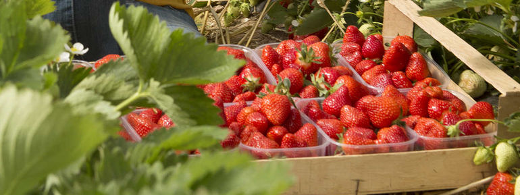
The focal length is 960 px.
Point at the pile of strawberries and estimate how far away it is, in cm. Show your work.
Pixel: (360, 119)
Edges: (300, 108), (405, 131)
Apparent size = sqrt((405 - 300)^2 + (131 - 108)^2) = 107 px
True size: about 13.7 cm
Depth = focal length * true size / apparent size = 960 * 13.7 / 107 = 122.9 cm
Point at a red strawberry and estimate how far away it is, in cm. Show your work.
Pixel: (383, 111)
Edges: (369, 116), (398, 105)
Apparent size = sqrt((398 - 369)^2 + (116 - 105)^2) = 31 px
True size: about 4.0 cm
Depth = focal length * true size / apparent size = 960 * 4.0 / 31 = 123.9 cm
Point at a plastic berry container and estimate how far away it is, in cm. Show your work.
Pixel: (359, 149)
Edges: (302, 118), (412, 150)
Apparent size = sqrt((412 - 302)^2 + (150 - 118)^2) = 115 px
True size: about 13.6 cm
Depth = focal length * true size / apparent size = 960 * 13.6 / 115 = 113.5 cm
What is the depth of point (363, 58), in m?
1.452
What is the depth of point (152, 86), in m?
0.603
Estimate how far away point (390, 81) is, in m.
1.338
